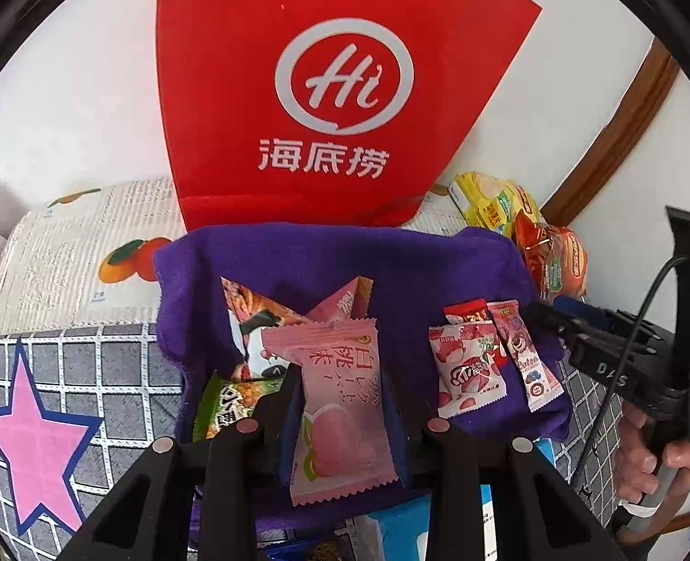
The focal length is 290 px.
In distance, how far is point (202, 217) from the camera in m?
0.214

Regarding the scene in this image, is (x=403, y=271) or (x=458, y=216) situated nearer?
(x=403, y=271)

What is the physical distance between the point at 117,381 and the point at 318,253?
19.0 centimetres

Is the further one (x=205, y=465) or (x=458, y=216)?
(x=458, y=216)

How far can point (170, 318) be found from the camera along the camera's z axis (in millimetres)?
155

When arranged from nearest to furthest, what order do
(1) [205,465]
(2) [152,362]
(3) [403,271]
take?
(1) [205,465]
(2) [152,362]
(3) [403,271]

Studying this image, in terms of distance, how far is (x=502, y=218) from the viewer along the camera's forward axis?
30.9 cm

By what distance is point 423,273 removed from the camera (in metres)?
0.265

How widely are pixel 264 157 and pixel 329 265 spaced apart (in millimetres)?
101

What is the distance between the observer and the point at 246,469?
0.058 m

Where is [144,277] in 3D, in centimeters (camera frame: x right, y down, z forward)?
(-17.2, -0.6, 20.1)

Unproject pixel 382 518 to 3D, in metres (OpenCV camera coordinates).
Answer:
(0.021, 0.125, 0.111)

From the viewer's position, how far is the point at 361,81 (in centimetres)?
14.2

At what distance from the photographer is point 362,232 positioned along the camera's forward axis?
23.9 cm

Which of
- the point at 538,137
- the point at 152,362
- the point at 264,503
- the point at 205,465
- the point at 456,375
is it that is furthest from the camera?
the point at 538,137

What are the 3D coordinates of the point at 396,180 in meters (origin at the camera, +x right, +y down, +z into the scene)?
(0.043, -0.084, 0.227)

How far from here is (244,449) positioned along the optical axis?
0.209 ft

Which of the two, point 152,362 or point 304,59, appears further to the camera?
point 152,362

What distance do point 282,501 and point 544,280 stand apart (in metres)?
0.343

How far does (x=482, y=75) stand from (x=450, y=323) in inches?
8.29

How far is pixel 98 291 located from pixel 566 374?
0.516 m

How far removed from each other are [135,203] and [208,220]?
117 mm

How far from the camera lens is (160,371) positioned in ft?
0.539
